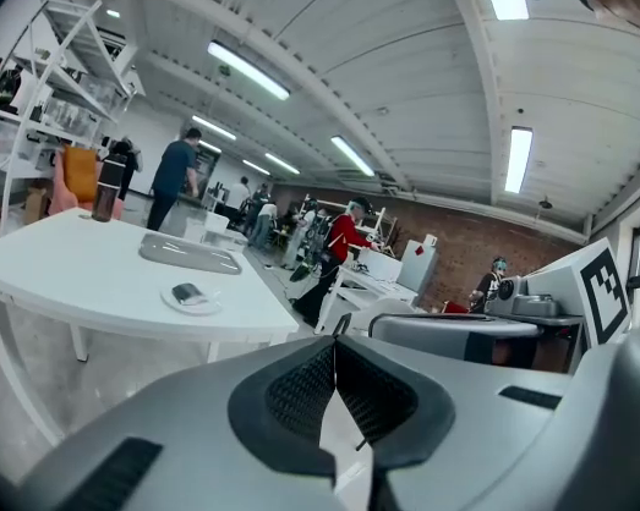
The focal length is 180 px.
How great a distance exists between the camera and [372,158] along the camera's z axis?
3.419m

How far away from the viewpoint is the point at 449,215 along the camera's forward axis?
320.3 cm

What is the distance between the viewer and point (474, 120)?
1426mm

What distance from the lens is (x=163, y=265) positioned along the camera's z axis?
0.473 meters

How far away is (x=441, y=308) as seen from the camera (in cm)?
305.8

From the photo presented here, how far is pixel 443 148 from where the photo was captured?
2.204 metres

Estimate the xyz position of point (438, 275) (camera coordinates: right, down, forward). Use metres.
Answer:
(2.300, 0.427, 3.193)

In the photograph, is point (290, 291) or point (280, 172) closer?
point (290, 291)

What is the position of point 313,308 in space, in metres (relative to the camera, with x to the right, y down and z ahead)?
(-0.072, 0.598, 2.048)

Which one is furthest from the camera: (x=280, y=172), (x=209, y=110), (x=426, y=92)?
(x=280, y=172)

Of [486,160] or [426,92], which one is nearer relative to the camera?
[426,92]

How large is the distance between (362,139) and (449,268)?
2.868m

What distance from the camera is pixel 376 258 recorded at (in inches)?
67.68

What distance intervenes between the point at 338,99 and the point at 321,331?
120.26 inches

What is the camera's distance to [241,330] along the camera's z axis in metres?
0.401

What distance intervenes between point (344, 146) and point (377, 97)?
1.034 metres

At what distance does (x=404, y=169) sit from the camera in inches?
132.96

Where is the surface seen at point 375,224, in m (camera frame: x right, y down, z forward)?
(1.272, -0.719, 4.112)

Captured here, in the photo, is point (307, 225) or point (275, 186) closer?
point (307, 225)

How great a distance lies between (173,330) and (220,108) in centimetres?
528.7

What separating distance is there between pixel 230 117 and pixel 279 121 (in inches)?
64.81

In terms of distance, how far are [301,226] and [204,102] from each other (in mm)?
3944

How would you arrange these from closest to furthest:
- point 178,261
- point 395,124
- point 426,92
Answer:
point 178,261, point 426,92, point 395,124
